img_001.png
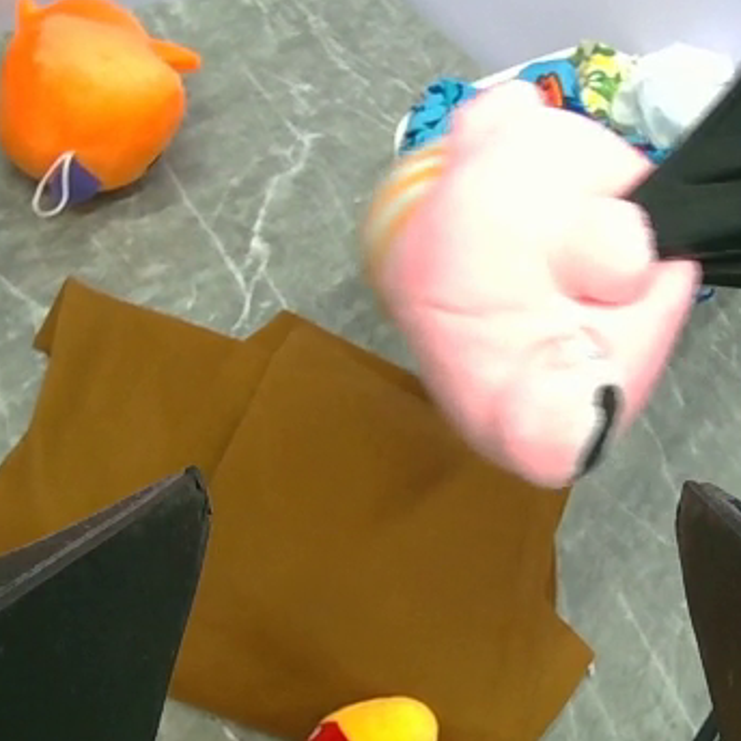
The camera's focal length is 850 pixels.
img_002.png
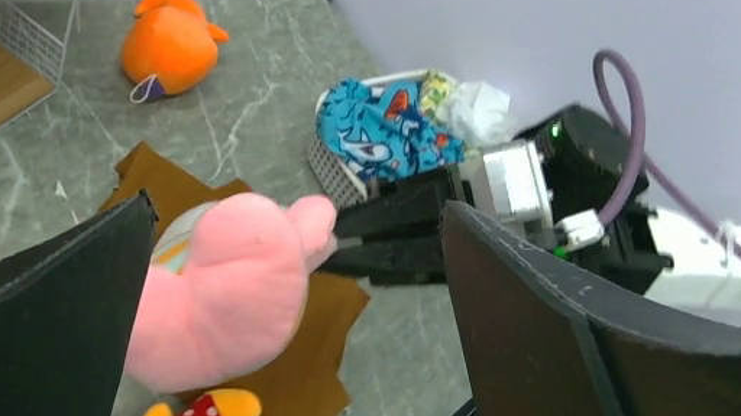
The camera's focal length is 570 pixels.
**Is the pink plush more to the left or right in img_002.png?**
left

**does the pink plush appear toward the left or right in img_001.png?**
right

